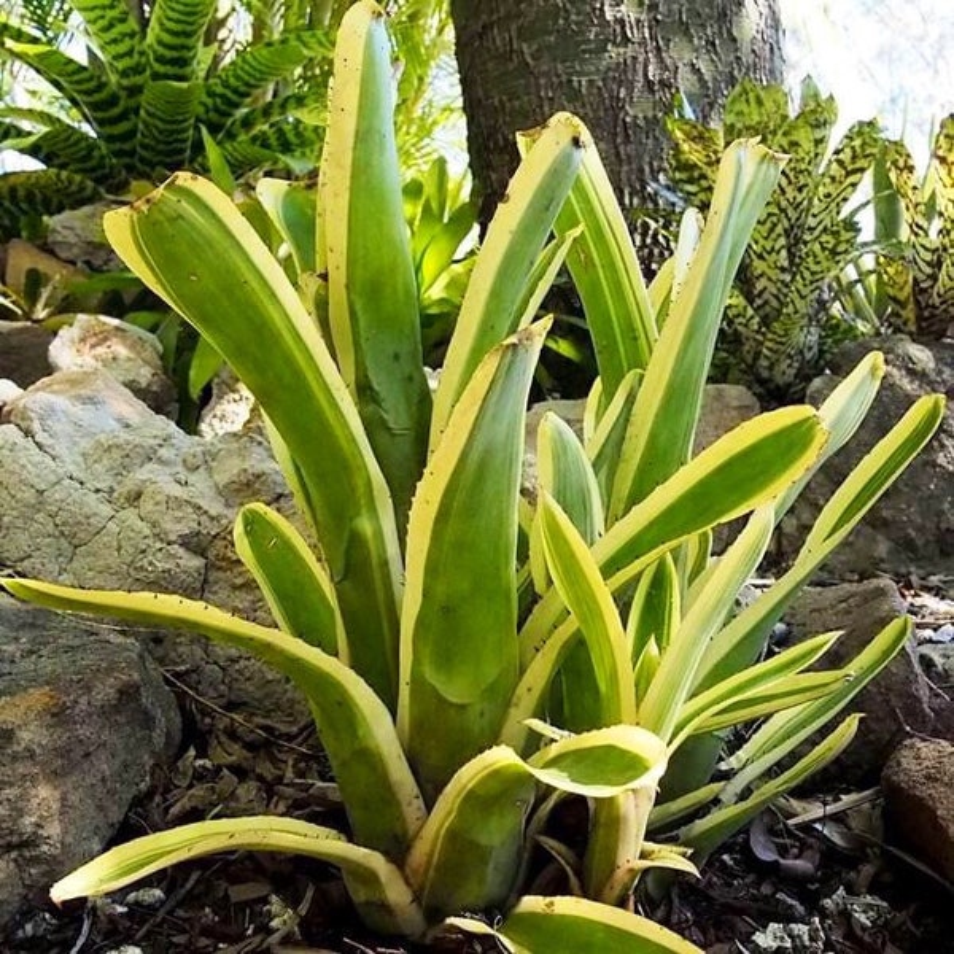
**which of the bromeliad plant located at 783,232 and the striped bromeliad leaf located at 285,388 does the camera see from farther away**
The bromeliad plant is the farther one.

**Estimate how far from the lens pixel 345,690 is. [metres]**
Its depth is about 1.15 m.

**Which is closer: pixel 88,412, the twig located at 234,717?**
the twig located at 234,717

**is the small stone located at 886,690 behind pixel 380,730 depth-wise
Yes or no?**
Yes

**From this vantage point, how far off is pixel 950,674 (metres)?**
1.55 m.

